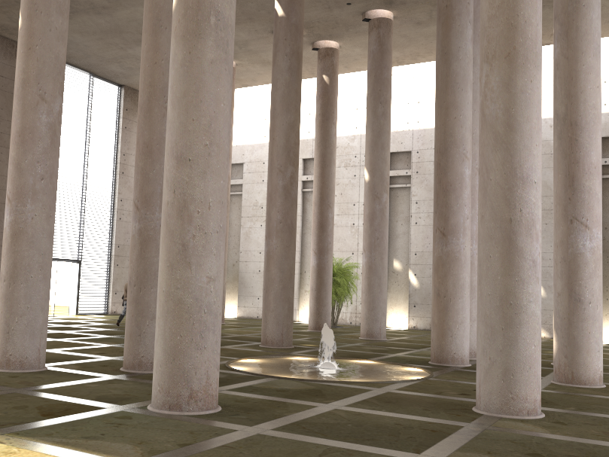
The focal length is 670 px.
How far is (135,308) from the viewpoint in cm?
1111

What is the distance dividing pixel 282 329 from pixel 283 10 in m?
8.22

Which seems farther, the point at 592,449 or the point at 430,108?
the point at 430,108

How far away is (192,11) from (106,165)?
22.9 meters

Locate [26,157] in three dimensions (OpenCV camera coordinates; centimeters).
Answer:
(-454, -116, 1073)

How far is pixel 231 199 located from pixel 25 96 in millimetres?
21432

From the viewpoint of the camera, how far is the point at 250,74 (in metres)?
28.4

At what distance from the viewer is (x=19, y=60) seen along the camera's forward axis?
11.0 metres

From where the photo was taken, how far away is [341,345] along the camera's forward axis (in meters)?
17.9

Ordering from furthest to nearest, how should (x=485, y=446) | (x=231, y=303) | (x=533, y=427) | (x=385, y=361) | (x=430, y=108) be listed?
(x=231, y=303)
(x=430, y=108)
(x=385, y=361)
(x=533, y=427)
(x=485, y=446)

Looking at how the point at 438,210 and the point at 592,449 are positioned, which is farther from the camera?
the point at 438,210

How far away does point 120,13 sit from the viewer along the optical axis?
22.3m

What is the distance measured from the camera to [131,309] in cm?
1117

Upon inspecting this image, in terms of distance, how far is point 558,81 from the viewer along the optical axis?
40.6 ft

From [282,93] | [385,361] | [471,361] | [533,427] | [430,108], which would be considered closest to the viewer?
[533,427]

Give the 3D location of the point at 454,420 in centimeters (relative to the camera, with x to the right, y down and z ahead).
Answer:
(178, 229, 804)

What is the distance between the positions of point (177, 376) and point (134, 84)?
2493 centimetres

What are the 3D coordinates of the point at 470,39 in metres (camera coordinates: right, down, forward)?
(3.65, -4.16, 14.85)

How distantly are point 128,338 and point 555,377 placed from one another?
7489mm

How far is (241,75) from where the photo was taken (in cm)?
2861

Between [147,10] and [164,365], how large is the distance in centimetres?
679

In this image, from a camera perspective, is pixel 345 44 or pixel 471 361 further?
pixel 345 44

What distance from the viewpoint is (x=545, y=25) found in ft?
73.8
